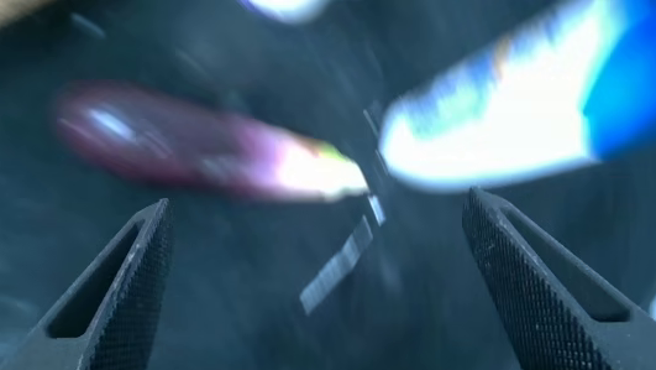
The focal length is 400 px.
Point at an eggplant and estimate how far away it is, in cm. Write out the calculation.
Position in the image: (166, 142)
Edges: (201, 187), (222, 112)
Size in the image = sqrt((222 - 201)^2 + (187 - 112)^2) = 78 px
True size ≈ 4.0 cm
Distance = focal length * true size / size in the image = 400 * 4.0 / 78 = 20.5 cm
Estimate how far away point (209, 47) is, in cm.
23.6
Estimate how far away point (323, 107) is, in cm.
25.8
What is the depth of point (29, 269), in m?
0.20
